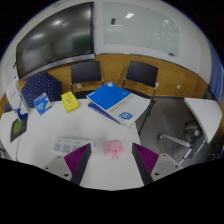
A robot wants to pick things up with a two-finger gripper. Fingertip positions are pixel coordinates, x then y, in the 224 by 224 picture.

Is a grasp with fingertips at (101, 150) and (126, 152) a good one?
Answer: Yes

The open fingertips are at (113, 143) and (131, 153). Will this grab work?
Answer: No

